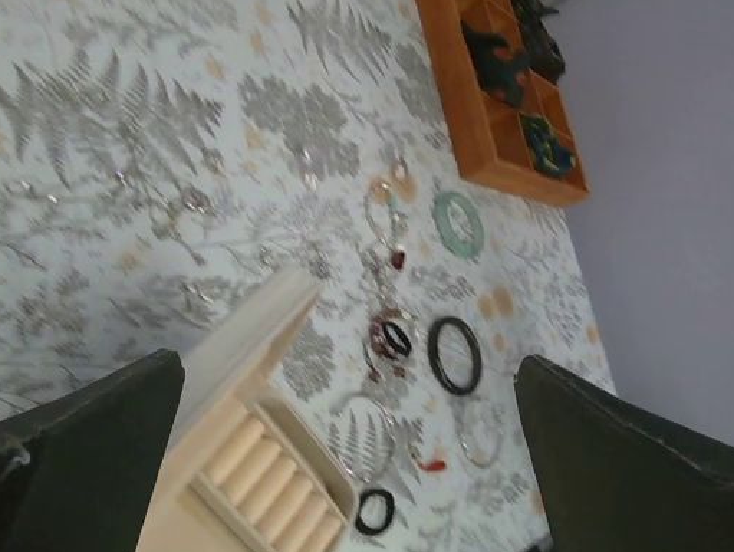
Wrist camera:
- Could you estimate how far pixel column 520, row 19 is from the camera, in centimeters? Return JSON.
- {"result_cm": 80.6}
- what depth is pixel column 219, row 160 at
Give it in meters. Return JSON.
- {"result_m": 0.402}
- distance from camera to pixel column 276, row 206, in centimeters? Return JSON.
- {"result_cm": 43.0}
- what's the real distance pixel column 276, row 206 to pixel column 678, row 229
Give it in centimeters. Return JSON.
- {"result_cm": 63.3}
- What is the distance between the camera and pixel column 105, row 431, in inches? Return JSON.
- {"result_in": 4.1}
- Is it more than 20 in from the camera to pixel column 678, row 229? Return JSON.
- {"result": true}
